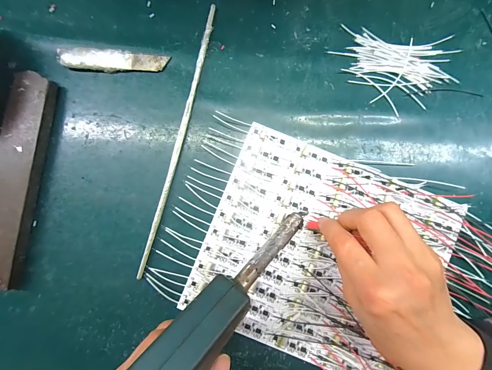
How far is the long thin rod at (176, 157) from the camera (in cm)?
25.1
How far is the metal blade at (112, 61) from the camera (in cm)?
25.0
